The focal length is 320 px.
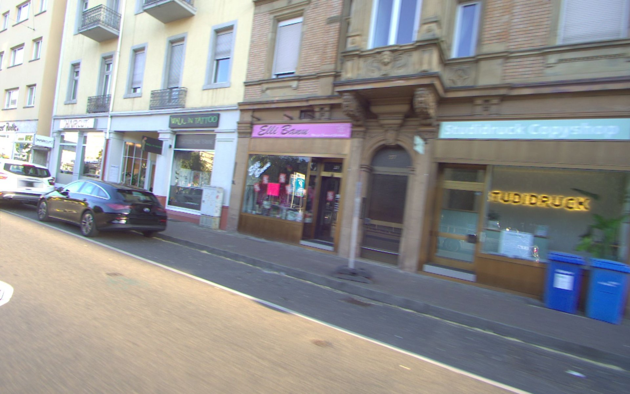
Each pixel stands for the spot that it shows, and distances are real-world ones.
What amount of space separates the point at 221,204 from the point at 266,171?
225 centimetres

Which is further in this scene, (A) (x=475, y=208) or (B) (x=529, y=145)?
(A) (x=475, y=208)

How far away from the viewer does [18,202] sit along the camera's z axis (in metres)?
11.1

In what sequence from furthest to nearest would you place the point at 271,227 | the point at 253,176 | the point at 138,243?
the point at 253,176, the point at 271,227, the point at 138,243

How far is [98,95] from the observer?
17.5 m

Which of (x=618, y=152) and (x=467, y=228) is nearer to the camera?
(x=618, y=152)

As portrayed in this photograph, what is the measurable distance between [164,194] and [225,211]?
13.0 feet

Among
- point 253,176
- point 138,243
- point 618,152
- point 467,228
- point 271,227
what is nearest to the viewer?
point 618,152

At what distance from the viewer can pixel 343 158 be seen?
9474 millimetres

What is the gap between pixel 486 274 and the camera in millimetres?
7455

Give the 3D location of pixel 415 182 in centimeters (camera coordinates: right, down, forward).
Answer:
(256, -58, 840)

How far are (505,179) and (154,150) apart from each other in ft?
44.3

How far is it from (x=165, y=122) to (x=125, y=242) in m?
7.59

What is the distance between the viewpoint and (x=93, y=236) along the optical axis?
812 centimetres

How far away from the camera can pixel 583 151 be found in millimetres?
6724

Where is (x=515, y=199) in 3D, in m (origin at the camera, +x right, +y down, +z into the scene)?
(6.24, -0.18, 10.12)

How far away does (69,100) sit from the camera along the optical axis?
19.2 metres

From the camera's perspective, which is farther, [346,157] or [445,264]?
[346,157]

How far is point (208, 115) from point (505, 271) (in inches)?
435

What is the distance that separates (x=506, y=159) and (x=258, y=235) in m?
7.50

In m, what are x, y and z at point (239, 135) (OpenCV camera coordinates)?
(-2.79, -2.44, 11.71)

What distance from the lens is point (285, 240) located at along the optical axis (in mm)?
10387

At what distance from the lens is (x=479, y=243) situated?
26.0 feet
